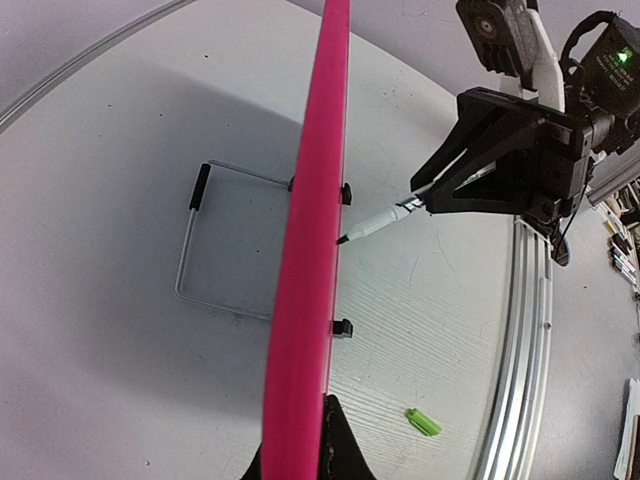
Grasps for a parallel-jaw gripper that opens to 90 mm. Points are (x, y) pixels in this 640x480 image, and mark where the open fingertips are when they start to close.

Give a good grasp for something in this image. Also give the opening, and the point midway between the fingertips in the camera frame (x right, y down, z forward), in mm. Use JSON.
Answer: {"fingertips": [[186, 184], [215, 192]], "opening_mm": 33, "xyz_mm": [-118, -48, 349]}

